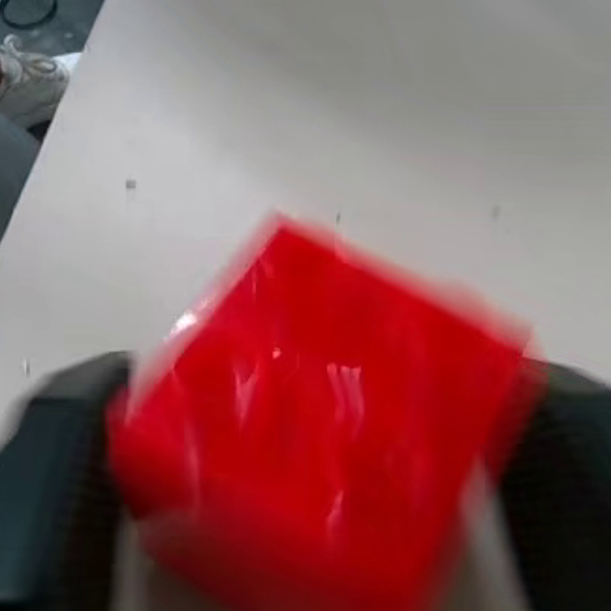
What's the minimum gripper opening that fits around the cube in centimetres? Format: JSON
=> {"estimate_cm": 3.3}
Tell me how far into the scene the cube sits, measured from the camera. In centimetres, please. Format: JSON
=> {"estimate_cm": 7.3}
